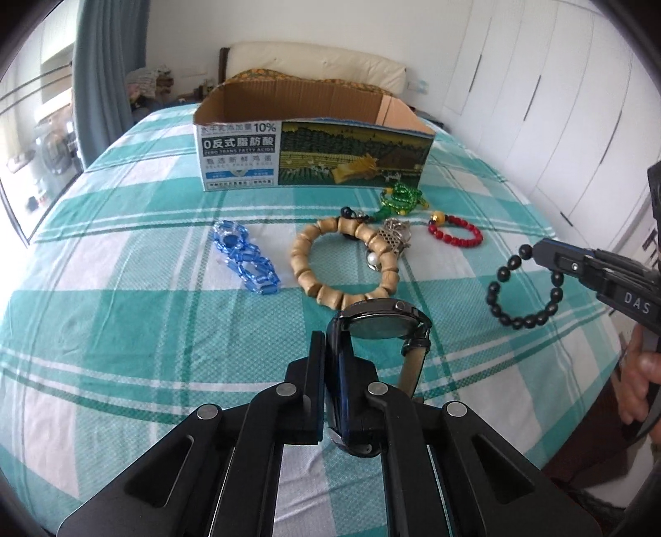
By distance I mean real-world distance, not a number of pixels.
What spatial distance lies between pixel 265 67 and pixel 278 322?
91.30 inches

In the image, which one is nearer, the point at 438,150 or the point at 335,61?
the point at 438,150

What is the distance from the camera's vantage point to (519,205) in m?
0.381

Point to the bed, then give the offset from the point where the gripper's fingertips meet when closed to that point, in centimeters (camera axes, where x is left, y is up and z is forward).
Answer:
(124, 289), offset (16.3, 2.2, 2.6)

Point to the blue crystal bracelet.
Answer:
(246, 260)

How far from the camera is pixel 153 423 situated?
0.343 ft

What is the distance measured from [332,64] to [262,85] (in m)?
2.038

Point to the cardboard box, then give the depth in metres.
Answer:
(314, 153), 0.249 metres

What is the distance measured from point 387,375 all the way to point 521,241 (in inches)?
12.25

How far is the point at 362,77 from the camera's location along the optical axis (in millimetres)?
1802

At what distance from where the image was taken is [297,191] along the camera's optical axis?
274mm

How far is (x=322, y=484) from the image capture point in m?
0.103

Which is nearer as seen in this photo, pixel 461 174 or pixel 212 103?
pixel 212 103

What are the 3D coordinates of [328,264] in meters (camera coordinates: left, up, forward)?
(-0.001, 0.008, 0.207)

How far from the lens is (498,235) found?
0.955 ft

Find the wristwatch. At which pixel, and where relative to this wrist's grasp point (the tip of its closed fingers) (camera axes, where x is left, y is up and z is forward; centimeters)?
(382, 324), offset (-2.5, 1.1, -1.6)

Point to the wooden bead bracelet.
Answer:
[343,264]

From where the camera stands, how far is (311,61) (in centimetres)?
162.0

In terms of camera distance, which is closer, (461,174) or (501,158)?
(461,174)

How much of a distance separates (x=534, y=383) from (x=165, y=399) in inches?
11.08

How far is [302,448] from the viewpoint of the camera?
0.380 feet

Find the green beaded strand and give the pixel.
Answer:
(403, 198)

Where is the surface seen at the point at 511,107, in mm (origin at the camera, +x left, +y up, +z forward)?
(-1569, 1426, 1403)
